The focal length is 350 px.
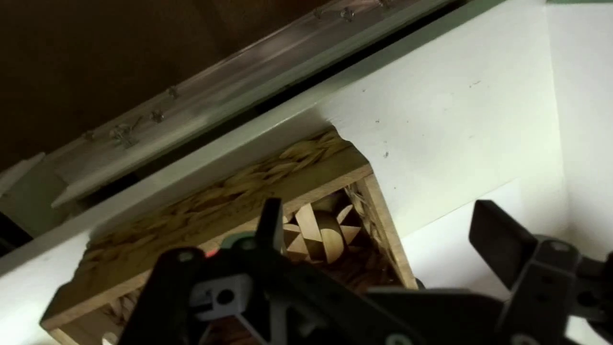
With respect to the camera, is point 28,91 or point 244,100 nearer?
point 244,100

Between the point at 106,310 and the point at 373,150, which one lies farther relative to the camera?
the point at 373,150

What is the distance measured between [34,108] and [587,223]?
4.697 ft

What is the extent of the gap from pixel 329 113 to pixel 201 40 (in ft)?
2.957

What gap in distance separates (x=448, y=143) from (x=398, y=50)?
0.434ft

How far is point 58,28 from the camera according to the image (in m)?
1.032

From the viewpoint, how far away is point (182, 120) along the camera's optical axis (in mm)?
525

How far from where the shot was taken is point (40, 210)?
1.620ft

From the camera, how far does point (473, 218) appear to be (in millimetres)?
158

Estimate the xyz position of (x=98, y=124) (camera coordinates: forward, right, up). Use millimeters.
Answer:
(1169, -699, 165)

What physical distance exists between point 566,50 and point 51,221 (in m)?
0.690

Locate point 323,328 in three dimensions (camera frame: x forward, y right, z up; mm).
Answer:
(78, 3, -35)

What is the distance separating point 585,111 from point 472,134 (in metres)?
0.126

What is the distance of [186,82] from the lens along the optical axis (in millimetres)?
1140

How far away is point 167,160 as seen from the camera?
0.469 m

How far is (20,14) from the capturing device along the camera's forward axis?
1.001 metres

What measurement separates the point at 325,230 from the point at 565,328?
352 millimetres

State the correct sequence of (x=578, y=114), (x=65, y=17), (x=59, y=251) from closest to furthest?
(x=59, y=251), (x=578, y=114), (x=65, y=17)

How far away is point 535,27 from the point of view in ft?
1.319

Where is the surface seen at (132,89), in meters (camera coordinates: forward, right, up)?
(1.147, -0.576, 0.276)

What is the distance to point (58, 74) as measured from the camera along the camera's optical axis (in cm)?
108.4

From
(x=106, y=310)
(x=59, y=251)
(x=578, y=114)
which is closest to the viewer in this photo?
(x=106, y=310)

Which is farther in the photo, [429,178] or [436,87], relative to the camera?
[429,178]
